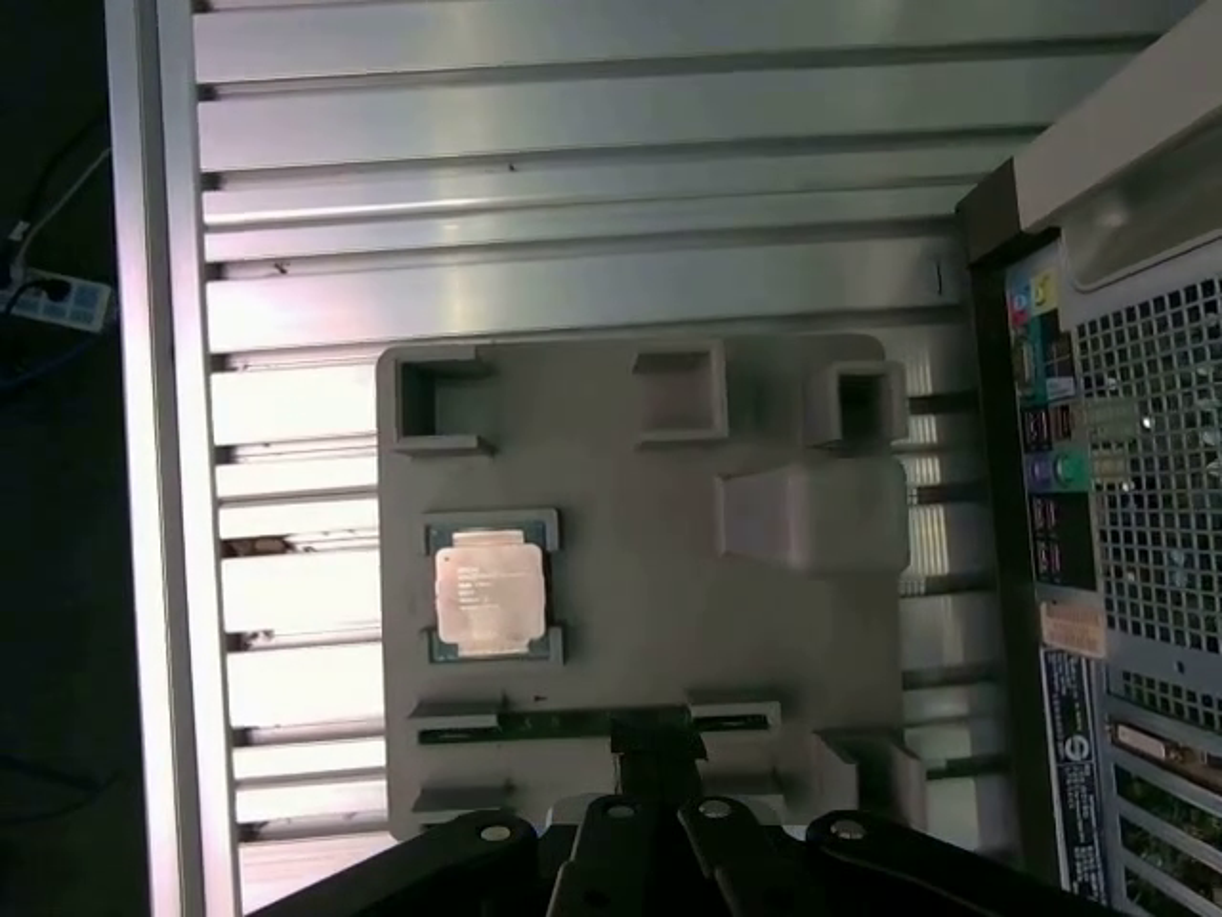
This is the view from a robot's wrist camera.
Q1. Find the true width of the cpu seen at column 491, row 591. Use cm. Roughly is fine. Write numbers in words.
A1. Four centimetres

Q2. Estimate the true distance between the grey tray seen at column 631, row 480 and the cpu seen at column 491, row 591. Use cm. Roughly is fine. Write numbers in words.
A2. Seven centimetres

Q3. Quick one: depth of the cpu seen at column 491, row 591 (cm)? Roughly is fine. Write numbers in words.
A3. Thirty centimetres

